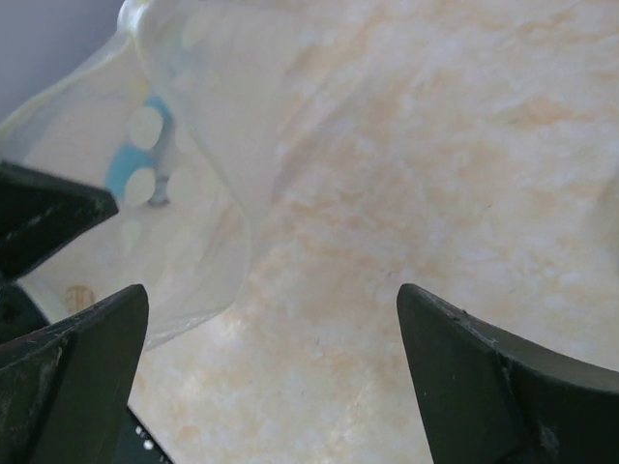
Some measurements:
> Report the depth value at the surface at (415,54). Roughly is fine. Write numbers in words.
Forty-three centimetres.
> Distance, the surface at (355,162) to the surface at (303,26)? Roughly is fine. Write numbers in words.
Nineteen centimetres.
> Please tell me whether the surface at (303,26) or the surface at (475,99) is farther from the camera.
The surface at (303,26).
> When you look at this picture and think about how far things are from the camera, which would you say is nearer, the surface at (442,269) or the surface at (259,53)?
The surface at (442,269).
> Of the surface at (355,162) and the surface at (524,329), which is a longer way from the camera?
The surface at (355,162).
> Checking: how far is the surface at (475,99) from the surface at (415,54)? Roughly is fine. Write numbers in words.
Eight centimetres.
